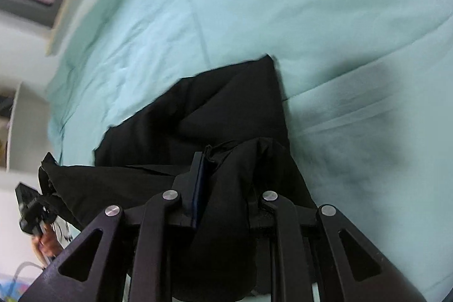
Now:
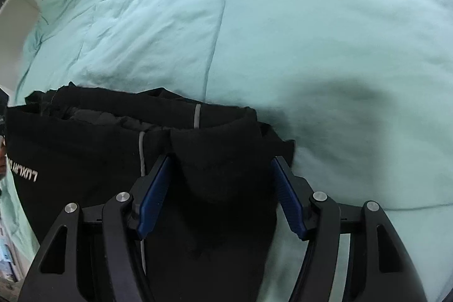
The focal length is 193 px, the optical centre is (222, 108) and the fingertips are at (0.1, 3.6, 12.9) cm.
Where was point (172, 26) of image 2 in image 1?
[171, 46]
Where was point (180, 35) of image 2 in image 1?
[178, 48]
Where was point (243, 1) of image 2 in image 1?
[208, 7]
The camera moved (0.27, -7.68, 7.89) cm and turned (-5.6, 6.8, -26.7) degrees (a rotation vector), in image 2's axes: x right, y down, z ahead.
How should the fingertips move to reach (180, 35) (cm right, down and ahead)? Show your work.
Same point in image 1: (178, 48)
Lens distortion: small
With the camera's turn undone = (178, 48) rotated by (5.6, -6.8, 26.7) degrees = (190, 5)
Disparity in y = 5 - 35 = -30 px
Pixels from centre = 5 - 108 = -103 px
Depth = (focal length * move down - pixels from centre * move ahead) / disparity = (193 * (-7.68) - (-103) * 7.89) / (-30) = (-1482.24 - (-812.67)) / (-30) = -669.57 / (-30) = 22.3 cm
Right of the camera ~ -5.2 cm
Down from the camera ~ -9.0 cm
From the fingertips = (right, down, depth) - fingertips = (-5.2, -9.0, 22.3) - (0.1, 3.6, 12.9) = (-5.3, -12.6, 9.4) cm
Would the fingertips close on that exact spot? no
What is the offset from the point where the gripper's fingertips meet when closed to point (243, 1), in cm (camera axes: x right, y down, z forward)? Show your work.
Same point in image 1: (208, 7)
Lens distortion: too large to triangulate
Depth by eye ~ 18.9 cm
Right of the camera ~ 2.3 cm
Down from the camera ~ -11.8 cm
From the fingertips = (right, down, depth) - fingertips = (2.3, -11.8, 18.9) - (0.1, 3.6, 12.9) = (2.2, -15.4, 6.0) cm
Would the fingertips close on that exact spot? no
